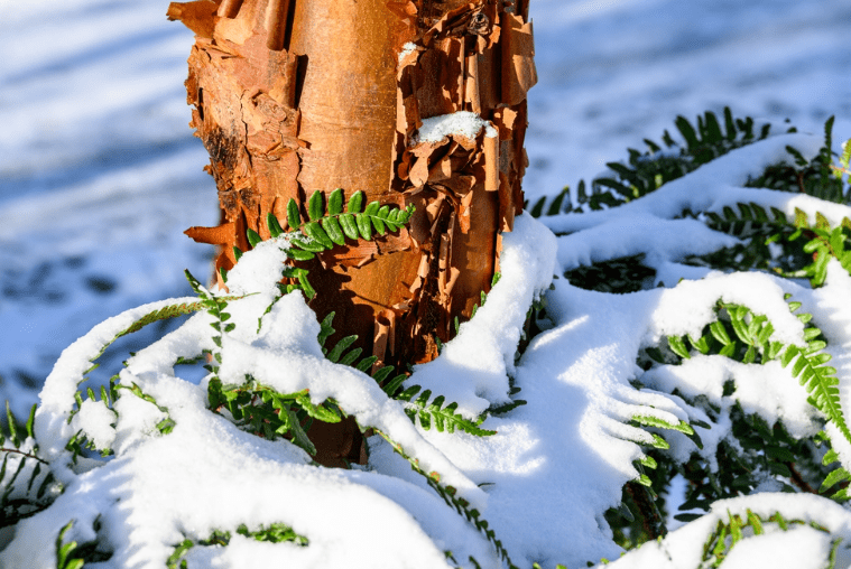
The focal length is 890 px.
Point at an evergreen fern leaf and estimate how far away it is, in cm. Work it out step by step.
Location: (438, 413)
Opposite edges: (398, 394), (495, 434)
Size in pixels = sqrt((495 - 398)**2 + (434 - 394)**2) = 105 px
Real size ~ 6.5 cm
Distance from the camera = focal length * real size / size in pixels = 890 * 6.5 / 105 = 55.1 cm
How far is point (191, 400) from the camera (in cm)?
51.6
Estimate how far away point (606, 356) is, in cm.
66.1
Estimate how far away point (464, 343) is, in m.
0.626
